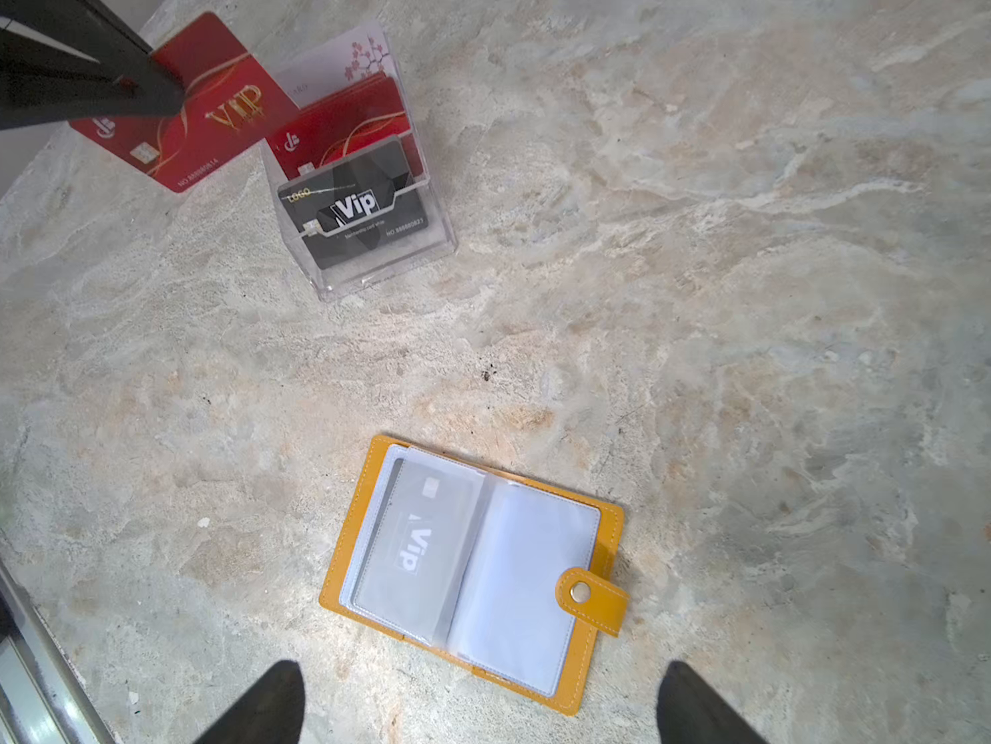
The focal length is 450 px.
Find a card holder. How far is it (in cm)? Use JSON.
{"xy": [474, 554], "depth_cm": 25.6}
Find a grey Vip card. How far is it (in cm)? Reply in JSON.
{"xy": [420, 548], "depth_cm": 26.4}
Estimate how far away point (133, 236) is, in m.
0.392
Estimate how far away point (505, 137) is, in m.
0.328
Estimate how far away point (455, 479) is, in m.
0.268
